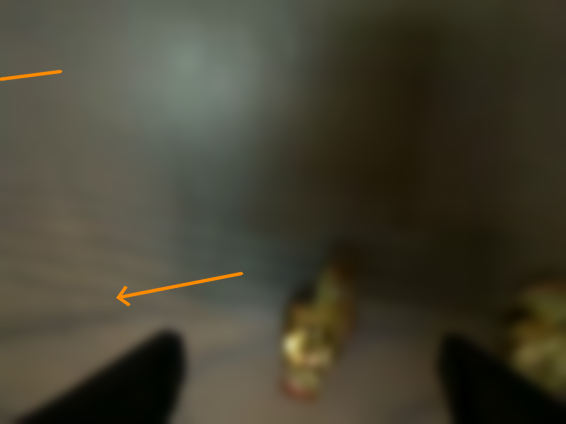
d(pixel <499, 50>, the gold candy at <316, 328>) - 106 millimeters
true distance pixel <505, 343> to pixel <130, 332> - 142 millimeters
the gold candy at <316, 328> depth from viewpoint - 130 millimeters
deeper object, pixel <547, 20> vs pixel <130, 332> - pixel <130, 332>
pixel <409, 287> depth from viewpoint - 136 millimeters
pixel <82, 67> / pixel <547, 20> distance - 143 millimeters
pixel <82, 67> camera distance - 127 millimeters
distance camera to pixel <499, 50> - 112 millimeters
